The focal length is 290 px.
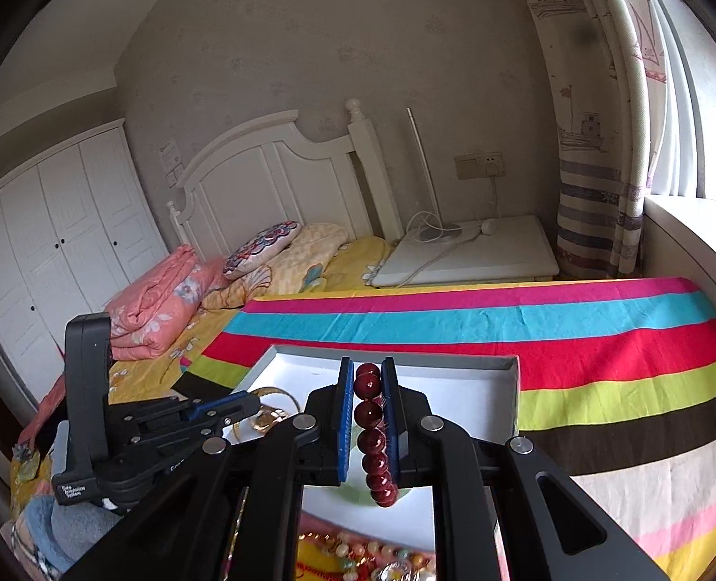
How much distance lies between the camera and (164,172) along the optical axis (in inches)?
62.10

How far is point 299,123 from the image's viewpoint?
1.062 m

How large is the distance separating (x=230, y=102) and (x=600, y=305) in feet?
5.194

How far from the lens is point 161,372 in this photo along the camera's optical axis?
0.819 metres

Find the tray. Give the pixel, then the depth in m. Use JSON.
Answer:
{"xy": [458, 390], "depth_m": 0.245}

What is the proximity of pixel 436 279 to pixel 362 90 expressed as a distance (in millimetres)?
758

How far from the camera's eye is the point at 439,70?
0.747 m

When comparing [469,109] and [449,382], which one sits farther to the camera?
[469,109]

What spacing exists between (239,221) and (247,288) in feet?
2.036

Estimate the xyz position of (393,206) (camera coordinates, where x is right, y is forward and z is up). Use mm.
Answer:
(138, 1084, 326)

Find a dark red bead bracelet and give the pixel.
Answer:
[373,437]

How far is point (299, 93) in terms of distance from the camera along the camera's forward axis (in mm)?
979

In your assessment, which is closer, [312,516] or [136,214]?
[312,516]

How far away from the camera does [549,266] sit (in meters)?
0.608

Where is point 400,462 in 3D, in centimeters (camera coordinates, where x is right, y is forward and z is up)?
(1.1, 6.5, -4.5)

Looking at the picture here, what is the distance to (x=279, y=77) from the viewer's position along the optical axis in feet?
3.154

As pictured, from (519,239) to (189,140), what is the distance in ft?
5.824

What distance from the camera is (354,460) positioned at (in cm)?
21.3

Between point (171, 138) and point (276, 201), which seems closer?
point (276, 201)
